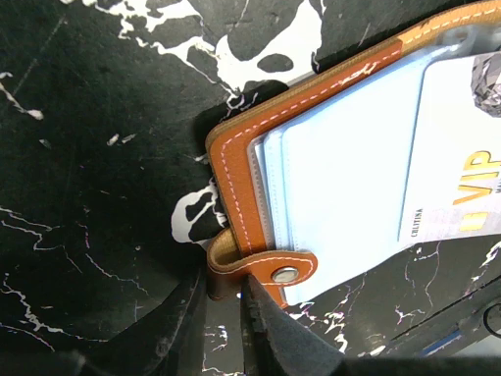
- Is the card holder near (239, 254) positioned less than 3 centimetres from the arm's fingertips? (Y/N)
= Y
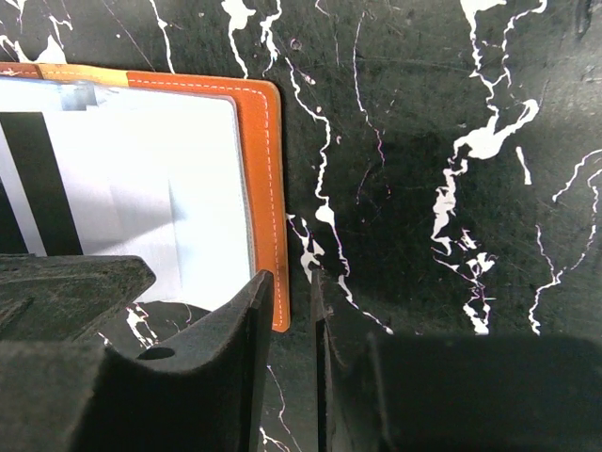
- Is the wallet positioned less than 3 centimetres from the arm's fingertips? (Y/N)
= N
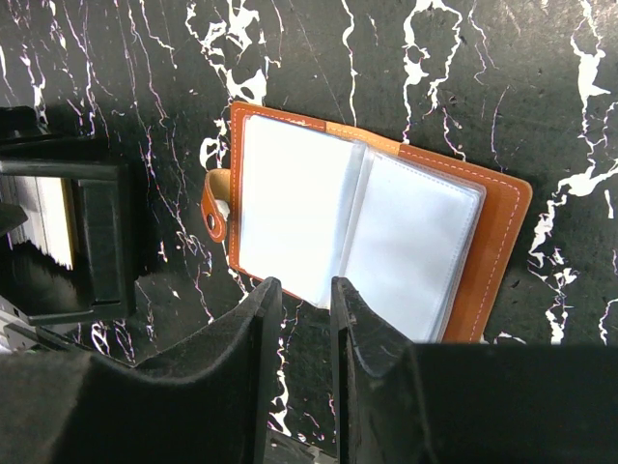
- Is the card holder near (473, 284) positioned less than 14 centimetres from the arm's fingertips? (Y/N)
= Y
